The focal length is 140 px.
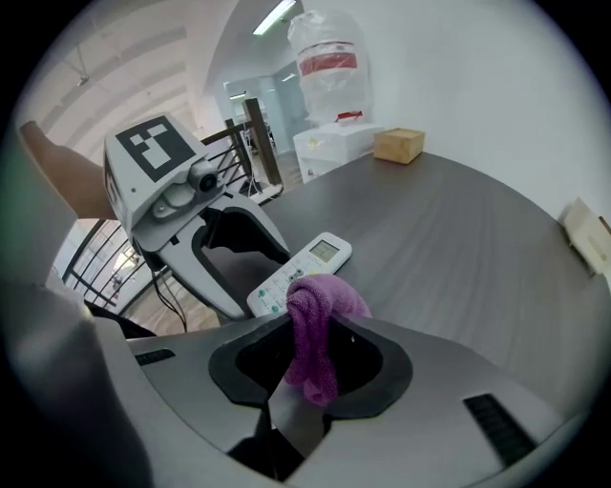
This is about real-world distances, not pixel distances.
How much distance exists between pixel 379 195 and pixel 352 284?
19.9 centimetres

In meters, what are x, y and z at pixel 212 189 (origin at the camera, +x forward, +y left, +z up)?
(0.115, 0.093, 0.050)

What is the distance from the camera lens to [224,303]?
3.90 inches

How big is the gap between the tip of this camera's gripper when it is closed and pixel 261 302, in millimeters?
59

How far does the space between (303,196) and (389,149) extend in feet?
1.036

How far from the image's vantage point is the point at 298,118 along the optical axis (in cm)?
284.5

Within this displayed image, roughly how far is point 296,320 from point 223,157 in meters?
3.172

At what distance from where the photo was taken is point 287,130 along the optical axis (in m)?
3.309

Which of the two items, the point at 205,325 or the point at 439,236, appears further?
the point at 205,325

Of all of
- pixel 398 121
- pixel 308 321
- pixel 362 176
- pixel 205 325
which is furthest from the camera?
pixel 205 325

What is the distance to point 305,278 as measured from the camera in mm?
108

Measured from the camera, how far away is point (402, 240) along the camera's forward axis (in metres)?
0.183

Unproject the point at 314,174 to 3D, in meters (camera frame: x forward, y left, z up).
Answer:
(0.604, -0.015, 0.300)

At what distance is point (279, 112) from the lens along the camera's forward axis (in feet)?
10.165

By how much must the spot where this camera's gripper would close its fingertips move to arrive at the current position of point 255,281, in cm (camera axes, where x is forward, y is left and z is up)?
(7.7, 6.8, 0.0)

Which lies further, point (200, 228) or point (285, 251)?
point (285, 251)

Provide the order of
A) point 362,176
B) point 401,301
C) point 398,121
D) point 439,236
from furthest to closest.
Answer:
point 398,121 → point 362,176 → point 439,236 → point 401,301

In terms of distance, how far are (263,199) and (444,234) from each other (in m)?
2.000

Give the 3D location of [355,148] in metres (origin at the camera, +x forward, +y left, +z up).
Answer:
(0.430, -0.152, 0.323)

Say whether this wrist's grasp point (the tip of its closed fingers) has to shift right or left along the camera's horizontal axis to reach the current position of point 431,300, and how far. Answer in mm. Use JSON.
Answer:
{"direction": "right", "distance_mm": 138}

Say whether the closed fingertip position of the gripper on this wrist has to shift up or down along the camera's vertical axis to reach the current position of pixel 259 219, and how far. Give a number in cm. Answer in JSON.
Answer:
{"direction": "up", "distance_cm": 7.8}

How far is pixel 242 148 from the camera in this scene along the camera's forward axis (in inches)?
58.79

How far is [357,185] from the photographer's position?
12.09 inches

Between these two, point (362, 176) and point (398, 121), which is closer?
point (362, 176)

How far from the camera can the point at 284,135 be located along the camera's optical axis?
3.575 m

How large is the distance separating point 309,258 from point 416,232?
0.542 ft

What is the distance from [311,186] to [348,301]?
297mm
